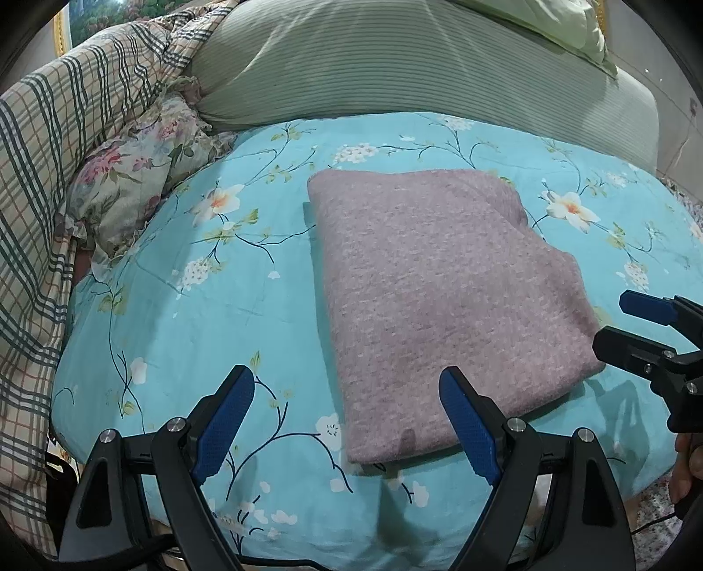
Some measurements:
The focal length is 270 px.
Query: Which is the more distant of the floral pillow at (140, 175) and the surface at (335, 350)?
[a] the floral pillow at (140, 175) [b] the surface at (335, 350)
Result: [a]
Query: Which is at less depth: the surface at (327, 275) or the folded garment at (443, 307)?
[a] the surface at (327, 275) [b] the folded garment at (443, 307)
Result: [b]
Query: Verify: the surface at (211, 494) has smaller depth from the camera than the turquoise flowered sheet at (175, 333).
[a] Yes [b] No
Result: [a]
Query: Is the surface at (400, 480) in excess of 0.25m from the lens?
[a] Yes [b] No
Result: [b]
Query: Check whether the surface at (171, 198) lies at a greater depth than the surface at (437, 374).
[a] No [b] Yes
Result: [b]
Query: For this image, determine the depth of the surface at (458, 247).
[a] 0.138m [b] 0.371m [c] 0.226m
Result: [c]
